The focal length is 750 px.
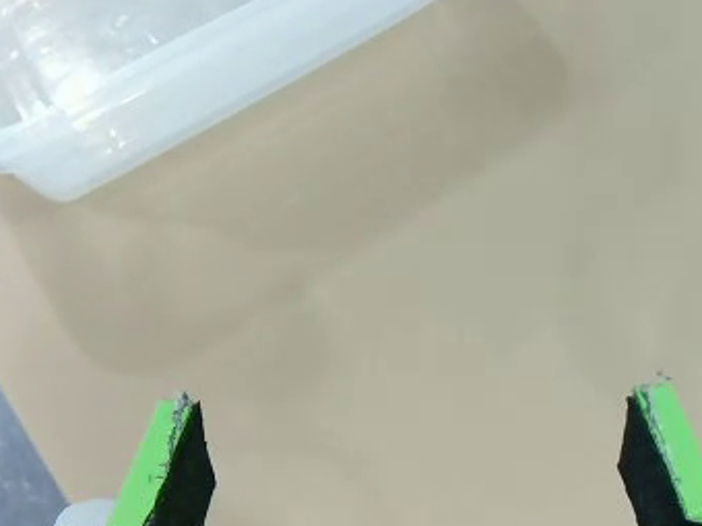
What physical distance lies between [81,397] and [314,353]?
128 mm

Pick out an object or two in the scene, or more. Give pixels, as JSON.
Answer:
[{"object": "tub", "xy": [257, 64]}]

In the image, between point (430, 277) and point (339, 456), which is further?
point (430, 277)

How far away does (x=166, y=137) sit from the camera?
0.399m

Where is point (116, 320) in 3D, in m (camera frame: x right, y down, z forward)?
(-0.126, 0.032, 0.390)

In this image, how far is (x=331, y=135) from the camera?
0.426 meters

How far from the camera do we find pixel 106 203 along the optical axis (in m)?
0.408

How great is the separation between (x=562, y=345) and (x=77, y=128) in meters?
0.274

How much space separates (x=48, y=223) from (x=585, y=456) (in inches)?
12.79

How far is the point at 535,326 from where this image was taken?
1.320ft

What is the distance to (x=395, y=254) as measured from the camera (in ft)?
1.342

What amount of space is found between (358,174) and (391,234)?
0.131 feet

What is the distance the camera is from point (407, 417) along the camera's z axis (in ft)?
1.265

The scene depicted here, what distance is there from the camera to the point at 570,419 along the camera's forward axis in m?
0.390

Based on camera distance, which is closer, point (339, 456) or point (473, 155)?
point (339, 456)

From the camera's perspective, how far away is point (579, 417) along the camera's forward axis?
390 millimetres

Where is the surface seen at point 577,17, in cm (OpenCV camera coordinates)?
(14.9, -16.3, 46.1)

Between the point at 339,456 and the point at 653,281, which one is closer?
the point at 339,456
